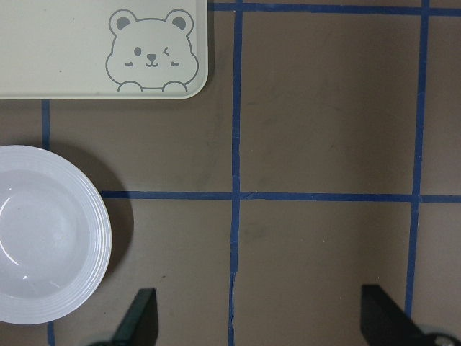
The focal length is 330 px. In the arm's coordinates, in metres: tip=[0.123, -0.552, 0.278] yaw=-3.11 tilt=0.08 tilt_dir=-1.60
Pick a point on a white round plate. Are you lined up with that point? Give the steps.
White round plate: at (56, 238)
Where the gripper would land: (241, 214)
Offset right in the image ≈ -0.237 m
Offset up in the image ≈ -0.027 m
Image right, in the arm's axes = (cos(yaw), sin(yaw)) = (cos(-3.11), sin(-3.11)) = (-1.000, -0.032)
Image up, in the arm's axes = (-sin(yaw), cos(yaw)) = (0.032, -1.000)
Move = offset right * image right + offset up * image up = -0.237 * (-1.000, -0.032) + (-0.027) * (0.032, -1.000) = (0.236, 0.035) m
Target = tip + move = (0.123, -0.552) + (0.236, 0.035) = (0.359, -0.517) m
Distance to move = sqrt(0.236^2 + 0.035^2) = 0.239 m
Lined up (within 0.02 m)? 0.239 >= 0.02, so no
